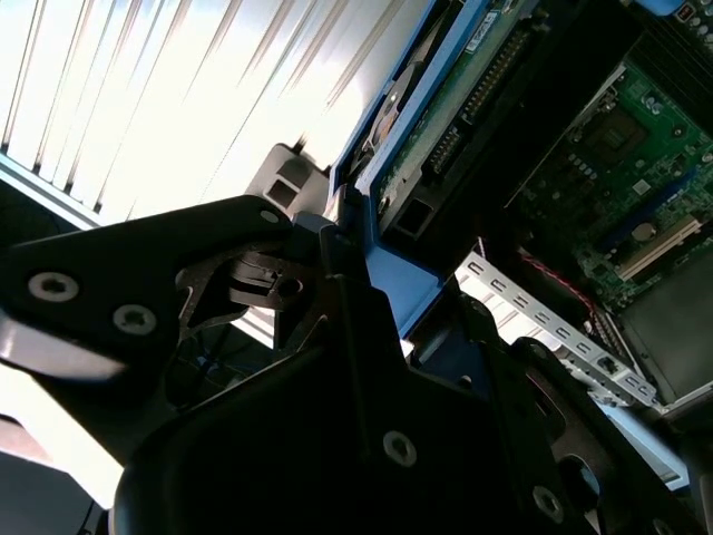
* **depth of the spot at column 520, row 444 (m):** 0.08
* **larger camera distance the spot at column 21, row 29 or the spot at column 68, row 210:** spot at column 68, row 210
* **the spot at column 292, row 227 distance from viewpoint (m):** 0.11
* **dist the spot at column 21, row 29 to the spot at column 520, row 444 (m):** 0.57
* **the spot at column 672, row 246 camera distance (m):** 0.43
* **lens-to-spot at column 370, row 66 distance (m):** 0.41
